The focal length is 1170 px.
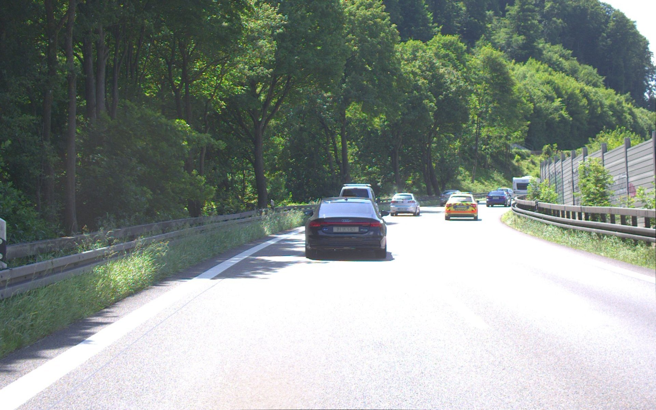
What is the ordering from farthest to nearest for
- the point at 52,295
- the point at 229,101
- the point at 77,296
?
1. the point at 229,101
2. the point at 77,296
3. the point at 52,295

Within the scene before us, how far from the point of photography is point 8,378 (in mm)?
9515

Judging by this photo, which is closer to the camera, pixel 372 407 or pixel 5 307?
pixel 372 407

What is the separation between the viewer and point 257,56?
50.8m

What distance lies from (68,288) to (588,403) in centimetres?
724

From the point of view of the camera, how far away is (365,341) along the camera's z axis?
39.2ft

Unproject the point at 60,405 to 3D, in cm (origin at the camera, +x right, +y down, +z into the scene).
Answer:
(-188, 144, 831)

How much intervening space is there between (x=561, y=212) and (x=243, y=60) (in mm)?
15124

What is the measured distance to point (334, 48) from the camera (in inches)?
2376

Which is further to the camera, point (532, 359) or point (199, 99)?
point (199, 99)

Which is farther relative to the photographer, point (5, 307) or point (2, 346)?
point (5, 307)

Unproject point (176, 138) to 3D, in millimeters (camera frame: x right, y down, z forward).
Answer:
(-4291, -1796, 33731)

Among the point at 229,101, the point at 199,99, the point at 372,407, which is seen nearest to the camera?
the point at 372,407

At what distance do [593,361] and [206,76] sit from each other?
3964 cm

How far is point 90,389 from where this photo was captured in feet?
29.3

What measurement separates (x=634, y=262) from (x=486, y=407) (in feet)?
61.1

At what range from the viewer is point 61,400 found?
8.48 metres

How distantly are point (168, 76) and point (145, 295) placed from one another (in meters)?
34.9

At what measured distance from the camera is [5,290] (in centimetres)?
1228

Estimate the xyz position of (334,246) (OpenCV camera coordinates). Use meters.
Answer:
(0.18, 0.98, 25.67)

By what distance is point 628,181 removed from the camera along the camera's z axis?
39706 millimetres

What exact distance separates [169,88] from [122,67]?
6719 millimetres

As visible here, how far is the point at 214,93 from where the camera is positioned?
54.4 meters
